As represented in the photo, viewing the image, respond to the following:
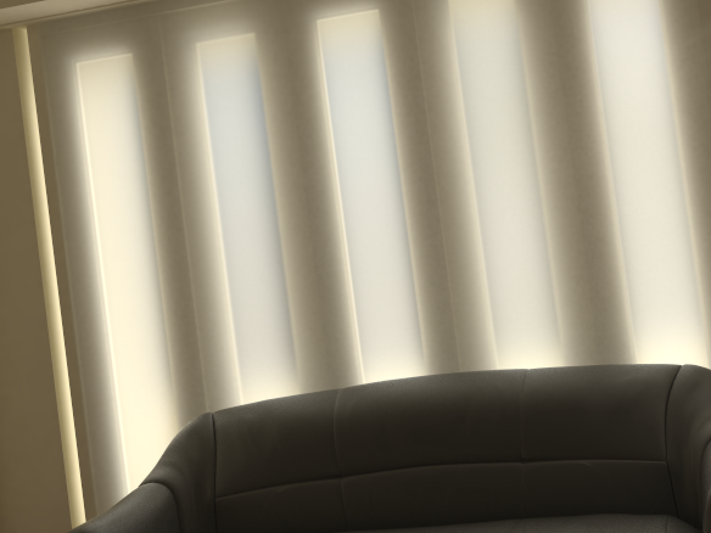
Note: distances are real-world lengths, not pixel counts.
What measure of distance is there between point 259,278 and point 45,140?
1.16 metres

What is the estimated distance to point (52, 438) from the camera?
4888 millimetres

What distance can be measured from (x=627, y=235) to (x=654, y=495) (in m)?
0.99

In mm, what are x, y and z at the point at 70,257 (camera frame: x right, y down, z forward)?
(-1223, -44, 4795)

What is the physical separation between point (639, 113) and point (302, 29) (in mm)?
1415

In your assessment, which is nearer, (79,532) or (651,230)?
(79,532)

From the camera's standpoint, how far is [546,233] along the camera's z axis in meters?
4.17

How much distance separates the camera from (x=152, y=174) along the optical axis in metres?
4.66

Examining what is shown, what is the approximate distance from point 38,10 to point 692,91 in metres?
2.70

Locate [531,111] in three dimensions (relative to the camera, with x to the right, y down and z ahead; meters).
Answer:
(0.69, -0.61, 4.16)

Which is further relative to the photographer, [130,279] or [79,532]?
[130,279]

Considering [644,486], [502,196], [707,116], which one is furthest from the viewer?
[502,196]

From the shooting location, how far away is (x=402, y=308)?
436 cm

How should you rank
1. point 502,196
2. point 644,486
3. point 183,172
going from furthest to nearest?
point 183,172
point 502,196
point 644,486

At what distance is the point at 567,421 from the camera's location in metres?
3.77

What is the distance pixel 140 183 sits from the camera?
15.3 ft

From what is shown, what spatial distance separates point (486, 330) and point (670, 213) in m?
0.85

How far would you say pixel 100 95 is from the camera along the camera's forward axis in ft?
15.5

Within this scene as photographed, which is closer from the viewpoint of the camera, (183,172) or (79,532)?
(79,532)

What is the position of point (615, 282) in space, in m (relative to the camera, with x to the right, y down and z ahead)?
(1.00, 0.07, 4.10)

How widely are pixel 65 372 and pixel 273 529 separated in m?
1.40

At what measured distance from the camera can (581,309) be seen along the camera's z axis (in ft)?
13.6

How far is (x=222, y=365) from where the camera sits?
15.1 ft
